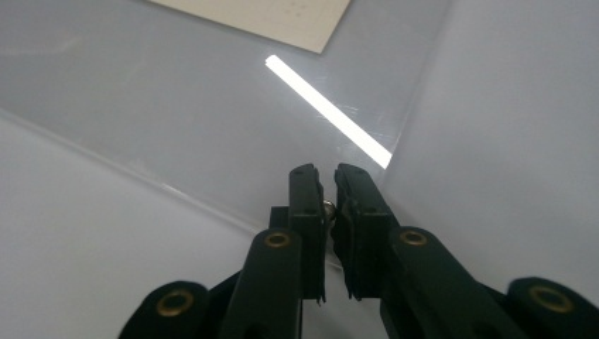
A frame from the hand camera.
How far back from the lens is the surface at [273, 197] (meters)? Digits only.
0.126

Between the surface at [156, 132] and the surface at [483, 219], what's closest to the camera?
surface at [483, 219]

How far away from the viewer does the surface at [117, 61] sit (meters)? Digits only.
0.161

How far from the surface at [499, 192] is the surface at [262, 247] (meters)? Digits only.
0.101

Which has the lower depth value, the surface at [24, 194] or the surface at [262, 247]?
surface at [262, 247]

